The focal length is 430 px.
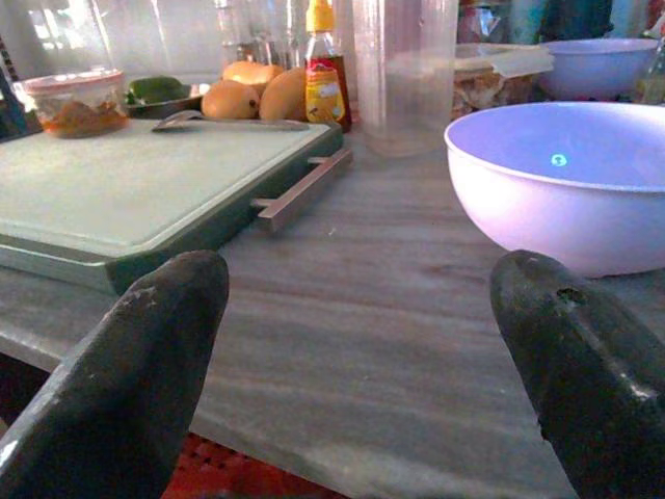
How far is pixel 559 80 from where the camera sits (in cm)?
47.2

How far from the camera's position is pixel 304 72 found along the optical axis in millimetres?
479

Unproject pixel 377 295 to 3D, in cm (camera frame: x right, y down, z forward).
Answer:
(2.0, 2.3, 20.5)

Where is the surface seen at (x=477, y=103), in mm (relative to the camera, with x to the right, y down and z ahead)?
(146, -150, 433)

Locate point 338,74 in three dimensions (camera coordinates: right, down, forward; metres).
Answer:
(0.002, -0.180, 0.433)

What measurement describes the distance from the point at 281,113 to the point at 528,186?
35.5 cm

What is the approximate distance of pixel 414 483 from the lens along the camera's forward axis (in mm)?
126

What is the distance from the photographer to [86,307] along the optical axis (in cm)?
21.4

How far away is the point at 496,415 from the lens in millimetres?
143

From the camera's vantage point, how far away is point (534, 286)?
8.0 centimetres

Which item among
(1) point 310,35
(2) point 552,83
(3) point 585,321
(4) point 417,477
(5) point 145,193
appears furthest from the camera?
(2) point 552,83

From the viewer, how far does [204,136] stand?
0.419 metres

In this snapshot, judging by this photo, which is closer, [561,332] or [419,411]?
[561,332]

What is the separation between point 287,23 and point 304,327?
548 millimetres

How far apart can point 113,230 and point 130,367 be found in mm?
213

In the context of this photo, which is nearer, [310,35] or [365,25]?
[365,25]

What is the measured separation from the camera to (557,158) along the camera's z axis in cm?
25.4

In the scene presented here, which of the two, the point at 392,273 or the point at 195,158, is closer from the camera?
the point at 392,273

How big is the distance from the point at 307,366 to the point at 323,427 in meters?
0.029

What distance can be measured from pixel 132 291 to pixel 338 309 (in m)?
0.133

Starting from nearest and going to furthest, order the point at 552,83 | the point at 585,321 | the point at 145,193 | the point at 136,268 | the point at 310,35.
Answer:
the point at 585,321 → the point at 136,268 → the point at 145,193 → the point at 310,35 → the point at 552,83

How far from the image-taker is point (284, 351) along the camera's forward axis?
17.8 cm

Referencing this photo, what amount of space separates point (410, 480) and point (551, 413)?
6.8cm
